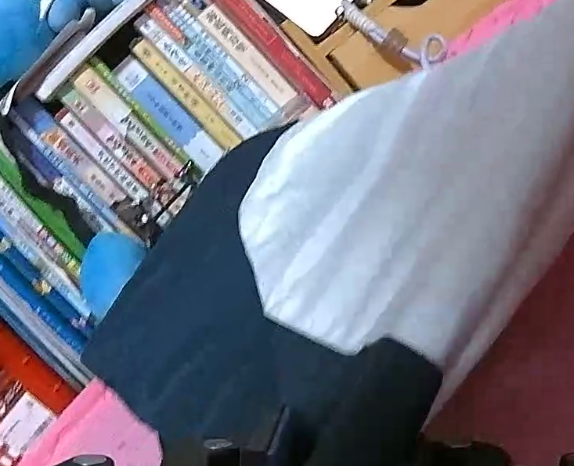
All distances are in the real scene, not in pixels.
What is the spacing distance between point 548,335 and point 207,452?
123 millimetres

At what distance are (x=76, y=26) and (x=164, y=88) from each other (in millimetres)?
105

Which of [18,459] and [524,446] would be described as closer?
[524,446]

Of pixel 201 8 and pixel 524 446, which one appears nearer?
pixel 524 446

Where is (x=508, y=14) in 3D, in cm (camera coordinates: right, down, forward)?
(19.3, -20.0, 47.6)

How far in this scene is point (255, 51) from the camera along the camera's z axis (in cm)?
53.1

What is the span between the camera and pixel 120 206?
522 millimetres

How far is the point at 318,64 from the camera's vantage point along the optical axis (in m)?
0.517

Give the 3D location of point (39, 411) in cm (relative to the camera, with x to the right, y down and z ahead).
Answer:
(-22.7, 15.6, 48.3)

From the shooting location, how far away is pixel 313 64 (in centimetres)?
52.1

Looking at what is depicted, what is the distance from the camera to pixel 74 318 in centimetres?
49.9

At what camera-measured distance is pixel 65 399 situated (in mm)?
488

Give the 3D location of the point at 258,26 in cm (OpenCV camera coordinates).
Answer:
(-2.8, -18.7, 51.0)

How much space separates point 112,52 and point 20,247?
0.197m

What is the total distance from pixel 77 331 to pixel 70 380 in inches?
1.76

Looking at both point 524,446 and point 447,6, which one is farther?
point 447,6

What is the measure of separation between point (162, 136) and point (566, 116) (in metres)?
0.450

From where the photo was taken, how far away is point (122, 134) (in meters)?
0.522

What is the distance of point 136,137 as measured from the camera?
0.523 metres

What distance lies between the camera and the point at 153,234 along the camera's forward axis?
52.3cm

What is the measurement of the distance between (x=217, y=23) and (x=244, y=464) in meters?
0.485
